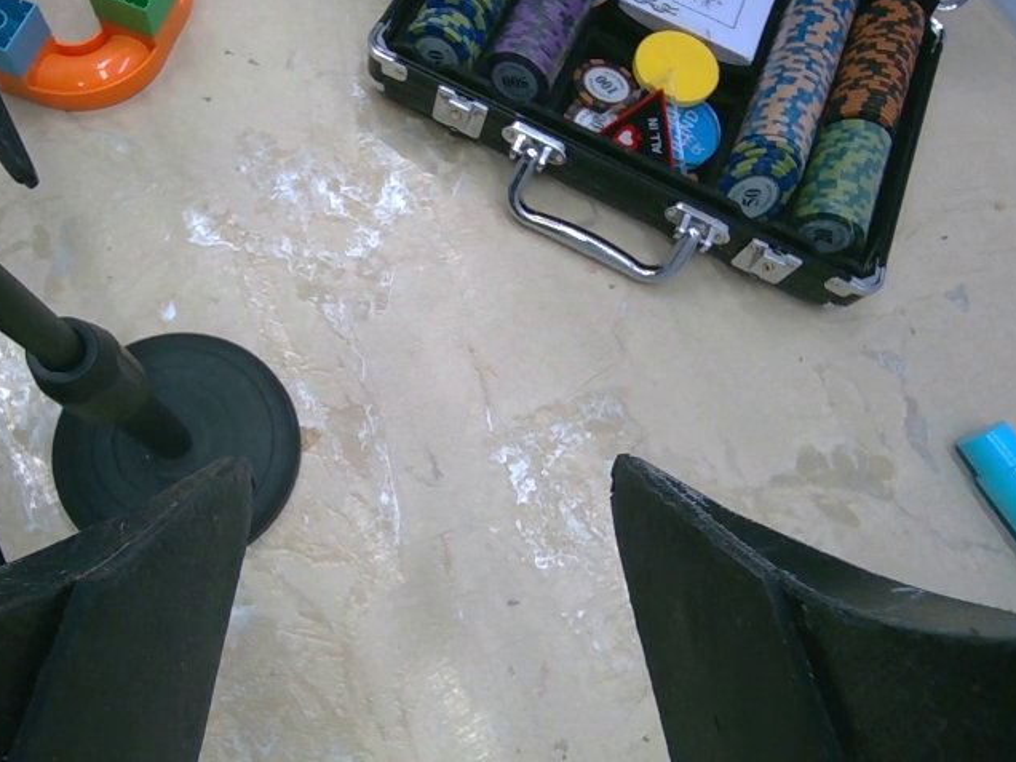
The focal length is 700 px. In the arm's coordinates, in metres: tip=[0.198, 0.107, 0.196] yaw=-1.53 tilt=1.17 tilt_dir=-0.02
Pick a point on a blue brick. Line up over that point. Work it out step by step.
Blue brick: pixel (16, 31)
Spot straight below the gripper: (378, 581)
Gap right in the image ≈ -0.185 m
Gap up in the image ≈ 0.251 m
Image right, in the arm's axes = (cos(yaw), sin(yaw)) = (cos(-1.53), sin(-1.53)) = (0.041, -0.999)
Image up, in the arm's axes = (-sin(yaw), cos(yaw)) = (0.999, 0.041)
Move = gap right · image right + gap up · image up = -0.185 · (0.041, -0.999) + 0.251 · (0.999, 0.041) = (0.243, 0.195) m
Goal = tip + move = (0.198, 0.107) + (0.243, 0.195) = (0.441, 0.302) m
Distance to move = √(0.243² + 0.195²) = 0.312 m
Lined up before the move (within 0.02 m)? 0.312 ≥ 0.02, so no
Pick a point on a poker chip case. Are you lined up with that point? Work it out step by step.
Poker chip case: pixel (674, 202)
Spot straight below the gripper: (378, 581)
Gap right in the image ≈ 0.146 m
Gap up in the image ≈ 0.188 m
Image right, in the arm's axes = (cos(yaw), sin(yaw)) = (cos(-1.53), sin(-1.53)) = (0.041, -0.999)
Image up, in the arm's axes = (-sin(yaw), cos(yaw)) = (0.999, 0.041)
Move = gap right · image right + gap up · image up = 0.146 · (0.041, -0.999) + 0.188 · (0.999, 0.041) = (0.194, -0.138) m
Goal = tip + move = (0.198, 0.107) + (0.194, -0.138) = (0.392, -0.031) m
Distance to move = √(0.194² + (-0.138)²) = 0.238 m
Lined up (within 0.02 m)? 0.238 ≥ 0.02, so no
